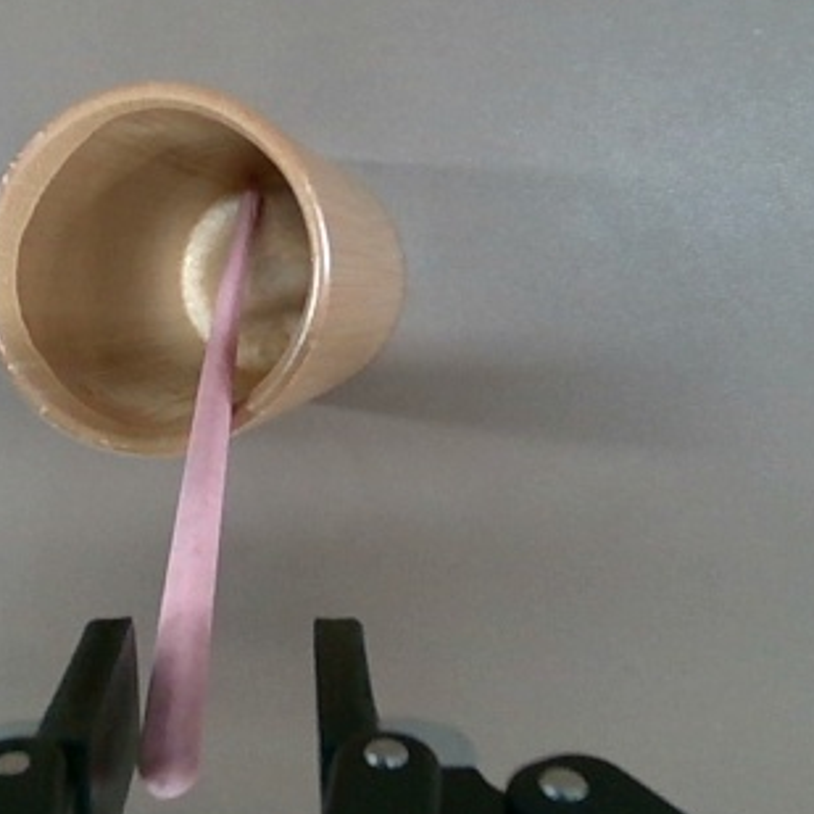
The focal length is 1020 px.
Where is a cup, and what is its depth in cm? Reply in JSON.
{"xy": [177, 304], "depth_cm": 35.3}
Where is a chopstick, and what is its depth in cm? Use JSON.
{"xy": [193, 509], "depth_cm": 19.7}
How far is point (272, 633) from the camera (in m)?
0.35
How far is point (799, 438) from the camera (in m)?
0.31
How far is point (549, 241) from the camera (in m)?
0.33
